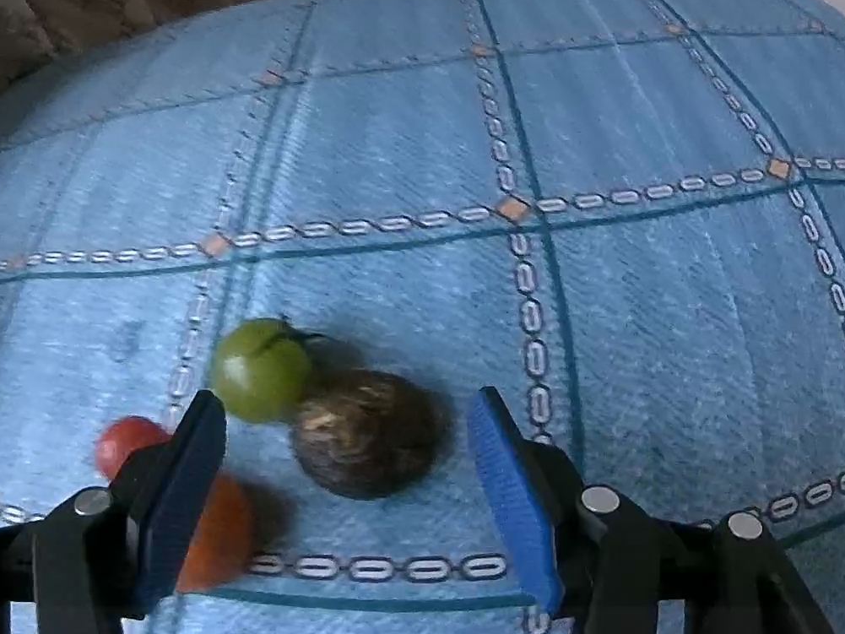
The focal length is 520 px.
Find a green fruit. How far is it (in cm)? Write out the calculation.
Position in the image: (261, 370)
Edges: (210, 361), (319, 380)
Span in the image = √((319 - 210)² + (380 - 361)²) = 111 px
Actual span ≈ 3.5 cm
Distance from the camera = focal length · actual span / span in the image = 520 · 3.5 / 111 = 16.4 cm
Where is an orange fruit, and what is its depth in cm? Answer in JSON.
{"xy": [221, 533], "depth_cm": 12.4}
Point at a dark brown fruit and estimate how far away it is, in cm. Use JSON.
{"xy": [366, 444], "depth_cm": 13.3}
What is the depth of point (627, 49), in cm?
24.3
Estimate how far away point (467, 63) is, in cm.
26.6
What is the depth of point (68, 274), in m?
0.232
